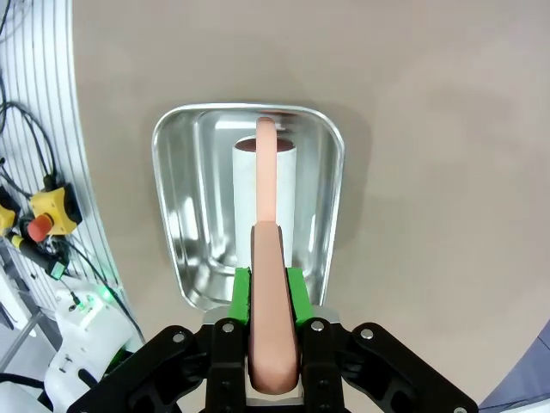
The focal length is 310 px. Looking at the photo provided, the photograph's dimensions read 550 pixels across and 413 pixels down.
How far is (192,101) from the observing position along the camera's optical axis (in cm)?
24.0

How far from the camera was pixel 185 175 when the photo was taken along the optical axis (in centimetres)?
25.0

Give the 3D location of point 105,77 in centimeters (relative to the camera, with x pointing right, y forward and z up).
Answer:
(-15.5, 23.6, 12.3)

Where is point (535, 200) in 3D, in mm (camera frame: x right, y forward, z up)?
(259, 233, 11)

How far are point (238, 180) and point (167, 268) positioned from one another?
0.616ft

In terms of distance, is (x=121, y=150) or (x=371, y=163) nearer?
(x=371, y=163)

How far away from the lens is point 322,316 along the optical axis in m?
0.115

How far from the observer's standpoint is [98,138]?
0.875ft

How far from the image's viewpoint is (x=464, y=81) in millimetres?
199

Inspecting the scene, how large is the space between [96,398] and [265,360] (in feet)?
0.182

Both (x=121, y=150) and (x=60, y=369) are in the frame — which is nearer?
(x=121, y=150)

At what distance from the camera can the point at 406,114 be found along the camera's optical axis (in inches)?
8.70

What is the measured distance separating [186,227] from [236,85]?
0.127 meters

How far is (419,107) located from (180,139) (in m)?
0.188

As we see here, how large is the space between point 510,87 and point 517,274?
0.210 m

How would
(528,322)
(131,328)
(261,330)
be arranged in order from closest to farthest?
(261,330)
(528,322)
(131,328)

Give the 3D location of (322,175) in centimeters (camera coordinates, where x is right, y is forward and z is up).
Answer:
(3.8, 25.3, 3.1)

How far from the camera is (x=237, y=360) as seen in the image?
0.285ft

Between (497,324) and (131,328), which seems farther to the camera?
(131,328)

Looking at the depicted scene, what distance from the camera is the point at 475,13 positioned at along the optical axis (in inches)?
6.69

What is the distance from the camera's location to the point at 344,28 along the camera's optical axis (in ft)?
0.648

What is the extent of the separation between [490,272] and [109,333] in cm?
69.4

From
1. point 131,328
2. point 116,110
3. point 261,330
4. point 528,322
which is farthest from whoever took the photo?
point 131,328
